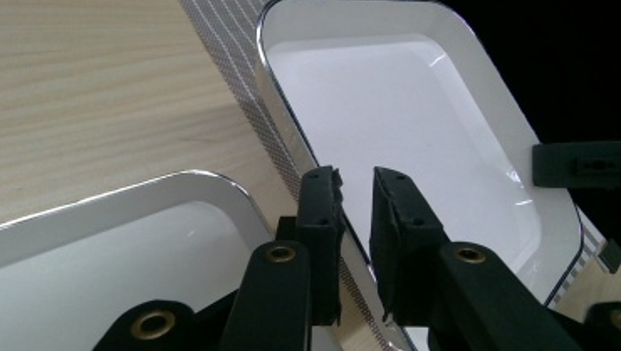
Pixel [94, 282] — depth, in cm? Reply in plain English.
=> From the viewpoint of this photo, pixel [94, 282] is 16.1 centimetres away.
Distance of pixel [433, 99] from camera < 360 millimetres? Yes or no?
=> Yes
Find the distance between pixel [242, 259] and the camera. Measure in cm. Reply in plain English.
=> The camera is separated from pixel [242, 259] by 19.1 centimetres.
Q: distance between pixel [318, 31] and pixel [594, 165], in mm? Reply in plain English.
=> A string stretched from pixel [318, 31] to pixel [594, 165] would measure 156 millimetres.
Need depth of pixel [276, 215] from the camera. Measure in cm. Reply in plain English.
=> The camera sees pixel [276, 215] at a depth of 22.0 centimetres.
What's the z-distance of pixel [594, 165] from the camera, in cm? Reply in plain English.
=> Looking through the camera, pixel [594, 165] is about 18.1 centimetres away.
